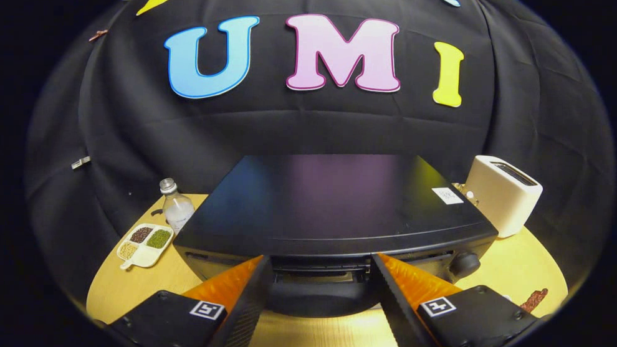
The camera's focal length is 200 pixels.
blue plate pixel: No blue plate in this image
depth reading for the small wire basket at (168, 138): No small wire basket in this image
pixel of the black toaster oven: (338, 207)
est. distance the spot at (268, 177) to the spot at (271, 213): 8 centimetres
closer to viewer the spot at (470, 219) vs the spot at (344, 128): The spot at (470, 219)
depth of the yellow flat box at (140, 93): Not in frame
